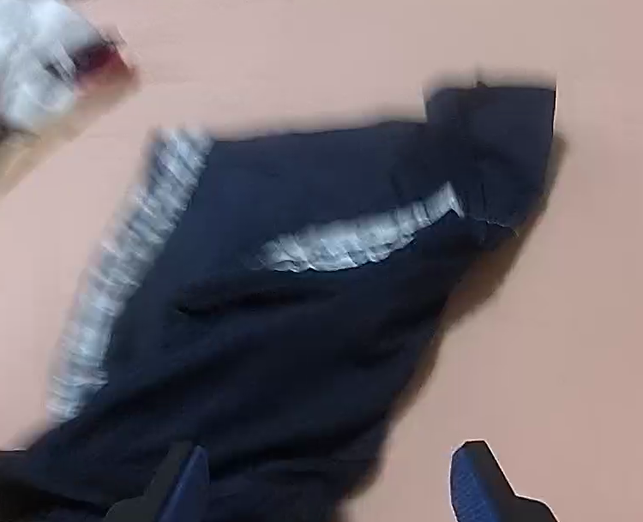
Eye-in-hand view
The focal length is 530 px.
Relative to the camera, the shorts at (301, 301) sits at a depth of 198 mm.
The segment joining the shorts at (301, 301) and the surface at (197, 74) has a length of 350 mm.
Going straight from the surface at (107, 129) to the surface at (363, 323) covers 356 mm.
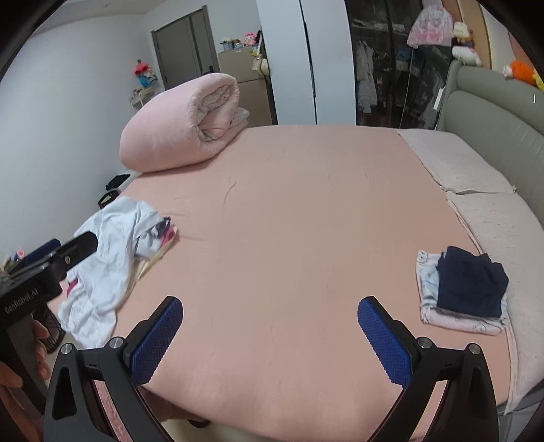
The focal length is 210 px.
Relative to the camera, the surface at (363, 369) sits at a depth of 267 mm.
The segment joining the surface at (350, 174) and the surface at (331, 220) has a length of 255 mm.
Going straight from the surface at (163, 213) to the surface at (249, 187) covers 321 mm.
